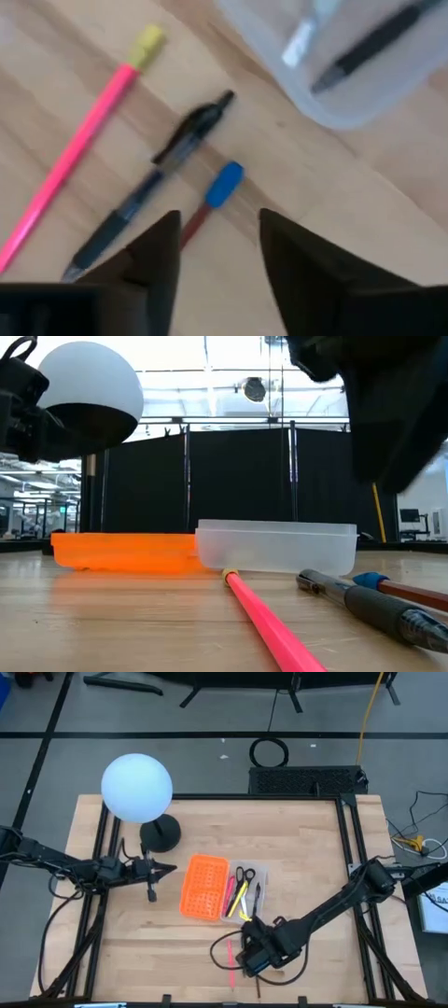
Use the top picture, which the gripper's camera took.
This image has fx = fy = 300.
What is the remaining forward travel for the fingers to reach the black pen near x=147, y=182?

5.5 cm

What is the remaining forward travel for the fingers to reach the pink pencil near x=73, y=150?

6.5 cm

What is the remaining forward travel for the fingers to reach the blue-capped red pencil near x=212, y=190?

4.9 cm

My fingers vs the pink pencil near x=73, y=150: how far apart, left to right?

7.7 cm left

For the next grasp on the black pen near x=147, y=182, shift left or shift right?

Left

